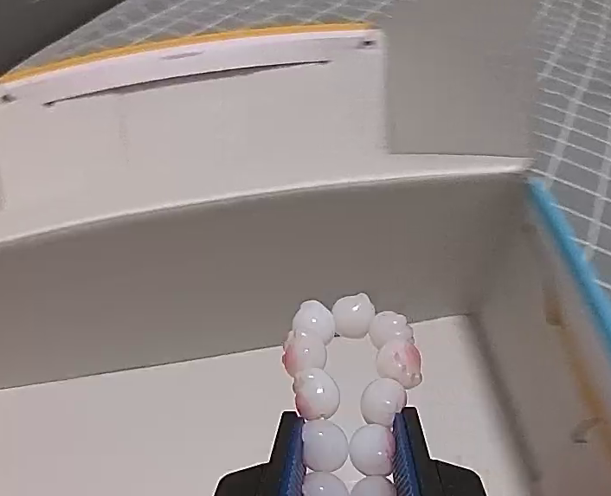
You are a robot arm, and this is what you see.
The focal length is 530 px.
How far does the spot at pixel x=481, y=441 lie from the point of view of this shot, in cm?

Roughly 26.6 centimeters.

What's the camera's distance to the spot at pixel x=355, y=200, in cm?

Roughly 22.7 centimeters.

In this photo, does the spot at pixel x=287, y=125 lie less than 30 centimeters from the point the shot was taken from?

No.

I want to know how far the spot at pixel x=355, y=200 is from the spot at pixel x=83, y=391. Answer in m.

Roughly 0.192 meters.

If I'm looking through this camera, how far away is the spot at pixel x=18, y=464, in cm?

Roughly 25.5 centimeters.

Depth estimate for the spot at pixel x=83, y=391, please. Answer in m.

Roughly 0.286 meters.

